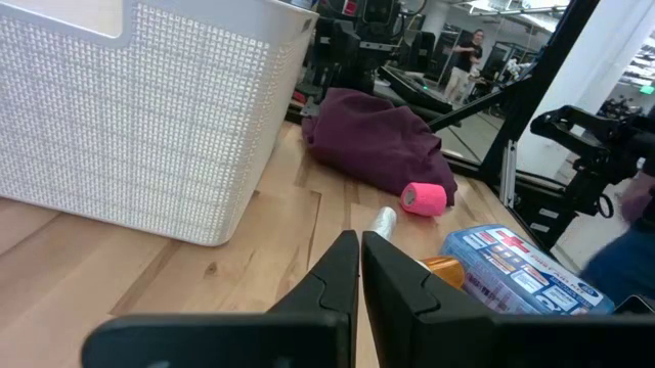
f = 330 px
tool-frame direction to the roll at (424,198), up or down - down
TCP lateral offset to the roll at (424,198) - 13 centimetres to the right
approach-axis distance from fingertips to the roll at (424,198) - 35 centimetres
